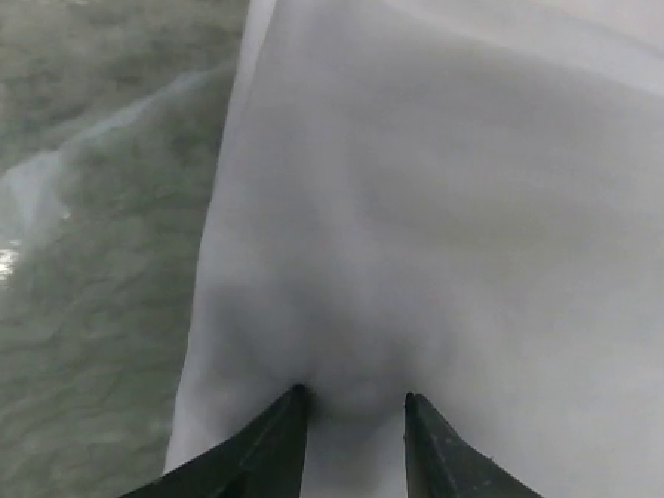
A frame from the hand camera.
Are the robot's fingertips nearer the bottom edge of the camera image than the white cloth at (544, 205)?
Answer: yes
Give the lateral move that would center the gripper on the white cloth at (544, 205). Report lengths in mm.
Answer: right 48 mm
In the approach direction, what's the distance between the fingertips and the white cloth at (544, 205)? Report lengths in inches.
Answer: 1.4 in
